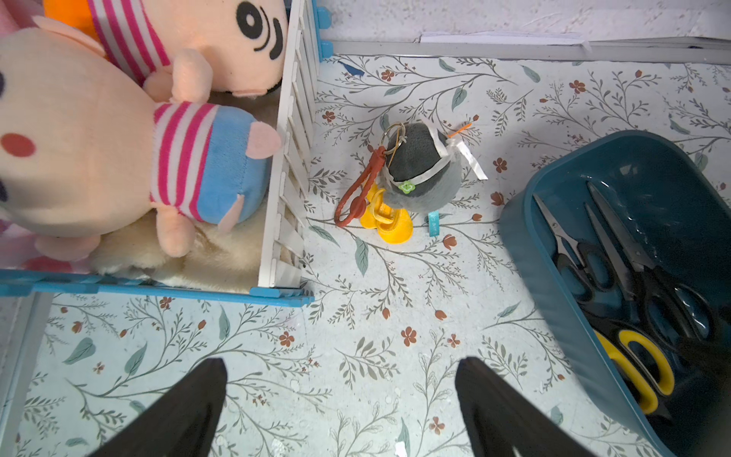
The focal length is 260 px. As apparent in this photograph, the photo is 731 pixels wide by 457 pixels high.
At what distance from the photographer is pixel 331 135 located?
0.309 meters

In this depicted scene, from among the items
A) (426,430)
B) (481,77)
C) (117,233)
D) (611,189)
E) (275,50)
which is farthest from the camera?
(481,77)

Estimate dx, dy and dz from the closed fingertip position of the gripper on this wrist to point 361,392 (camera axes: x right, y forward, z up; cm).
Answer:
(1.4, 15.4, -10.1)

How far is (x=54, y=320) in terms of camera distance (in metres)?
0.271

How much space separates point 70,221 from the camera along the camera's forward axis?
15.5 cm

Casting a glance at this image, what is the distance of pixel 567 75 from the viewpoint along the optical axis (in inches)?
12.30

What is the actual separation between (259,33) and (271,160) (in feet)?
0.316

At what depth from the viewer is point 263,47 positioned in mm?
209

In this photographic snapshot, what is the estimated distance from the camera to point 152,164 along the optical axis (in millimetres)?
166

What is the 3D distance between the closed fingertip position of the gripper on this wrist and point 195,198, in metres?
0.153

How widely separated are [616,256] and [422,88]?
268 millimetres

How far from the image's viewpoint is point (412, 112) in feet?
1.023

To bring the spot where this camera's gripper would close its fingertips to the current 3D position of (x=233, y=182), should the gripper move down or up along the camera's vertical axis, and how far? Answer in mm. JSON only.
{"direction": "up", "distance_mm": 79}

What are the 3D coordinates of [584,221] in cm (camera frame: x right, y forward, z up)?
(25.4, 27.3, 0.5)

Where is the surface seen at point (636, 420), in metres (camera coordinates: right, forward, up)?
(0.209, 0.184, -0.131)

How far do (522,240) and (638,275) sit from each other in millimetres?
134

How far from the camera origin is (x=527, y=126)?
0.301 metres

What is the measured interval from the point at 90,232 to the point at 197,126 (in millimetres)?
97

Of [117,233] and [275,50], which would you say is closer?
[117,233]

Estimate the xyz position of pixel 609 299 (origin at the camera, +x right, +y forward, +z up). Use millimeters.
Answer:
(262, 255, -68)

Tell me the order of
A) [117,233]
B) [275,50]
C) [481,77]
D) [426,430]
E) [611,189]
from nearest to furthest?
[117,233]
[275,50]
[426,430]
[611,189]
[481,77]

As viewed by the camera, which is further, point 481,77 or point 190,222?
point 481,77

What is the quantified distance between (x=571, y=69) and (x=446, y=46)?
153mm

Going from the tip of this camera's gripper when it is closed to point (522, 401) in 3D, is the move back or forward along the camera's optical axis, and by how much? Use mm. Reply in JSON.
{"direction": "back", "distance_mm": 27}

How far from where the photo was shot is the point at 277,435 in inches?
9.55

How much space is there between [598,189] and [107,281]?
1.491 feet
